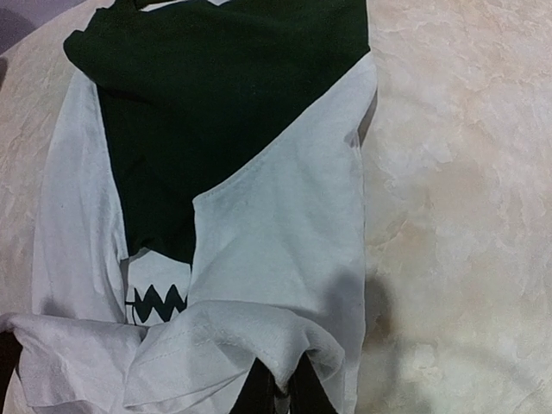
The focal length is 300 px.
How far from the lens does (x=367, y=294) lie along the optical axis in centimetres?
16.0

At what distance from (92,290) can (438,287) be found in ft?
0.763

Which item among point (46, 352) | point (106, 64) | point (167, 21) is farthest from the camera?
point (167, 21)

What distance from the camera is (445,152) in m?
0.173

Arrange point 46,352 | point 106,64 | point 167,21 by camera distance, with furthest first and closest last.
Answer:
point 167,21
point 106,64
point 46,352

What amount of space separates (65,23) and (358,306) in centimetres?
46.8

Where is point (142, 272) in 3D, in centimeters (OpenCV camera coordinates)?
(-8.9, 4.4, 17.9)

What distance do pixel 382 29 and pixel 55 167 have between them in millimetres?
303

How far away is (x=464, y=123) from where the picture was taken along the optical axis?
0.175 metres

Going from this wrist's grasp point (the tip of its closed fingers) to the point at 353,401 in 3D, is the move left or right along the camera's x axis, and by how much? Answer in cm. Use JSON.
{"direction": "right", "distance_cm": 4.2}

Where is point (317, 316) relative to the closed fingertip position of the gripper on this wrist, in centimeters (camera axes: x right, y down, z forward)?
(2.0, 0.6, 5.4)

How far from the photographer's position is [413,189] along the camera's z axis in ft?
0.558

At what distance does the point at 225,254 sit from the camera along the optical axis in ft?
0.526

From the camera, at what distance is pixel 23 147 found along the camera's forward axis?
0.230 m

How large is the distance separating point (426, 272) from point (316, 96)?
4.97 inches

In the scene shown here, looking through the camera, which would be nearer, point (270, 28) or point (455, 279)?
point (455, 279)

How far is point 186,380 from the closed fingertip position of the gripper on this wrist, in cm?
5.2

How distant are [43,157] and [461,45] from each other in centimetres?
39.4

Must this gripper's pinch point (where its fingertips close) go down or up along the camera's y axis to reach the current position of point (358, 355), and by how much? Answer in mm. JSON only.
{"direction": "down", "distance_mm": 29}

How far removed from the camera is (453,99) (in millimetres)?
180

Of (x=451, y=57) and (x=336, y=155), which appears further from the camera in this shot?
(x=451, y=57)

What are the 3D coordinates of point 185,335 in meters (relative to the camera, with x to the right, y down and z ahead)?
(-0.039, 0.055, 0.113)

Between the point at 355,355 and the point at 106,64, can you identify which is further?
the point at 106,64

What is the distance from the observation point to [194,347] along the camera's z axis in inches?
4.38

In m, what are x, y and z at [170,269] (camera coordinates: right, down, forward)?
(-0.068, 0.040, 0.177)

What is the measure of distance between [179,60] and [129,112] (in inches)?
2.13

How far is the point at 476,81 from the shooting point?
181mm
